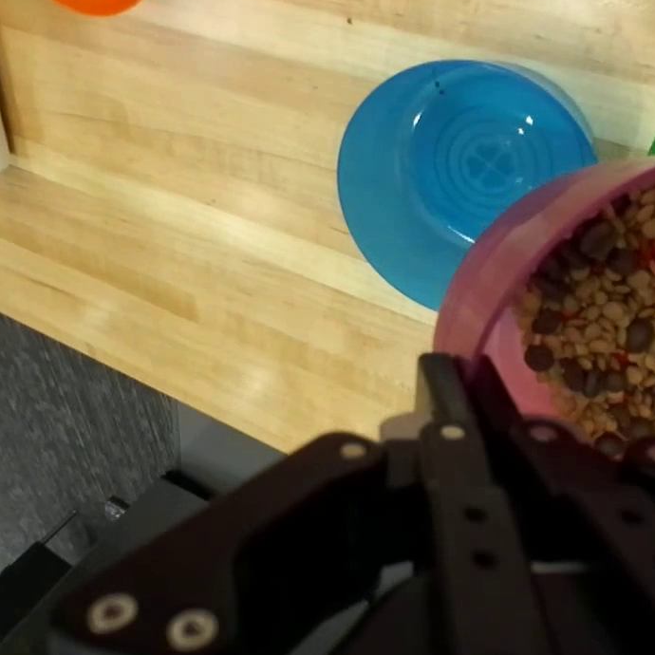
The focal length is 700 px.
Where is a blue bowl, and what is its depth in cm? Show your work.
Pixel: (466, 130)
Opposite edges: (357, 243), (541, 74)
Size in pixels = sqrt((541 - 357)**2 + (243 - 74)**2) = 250 px
Actual size ~ 11.4 cm
Depth = focal length * actual size / size in pixels = 700 * 11.4 / 250 = 31.9 cm
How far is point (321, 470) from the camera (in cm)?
11.2
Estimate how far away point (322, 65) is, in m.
0.350
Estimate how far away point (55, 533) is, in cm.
366.2
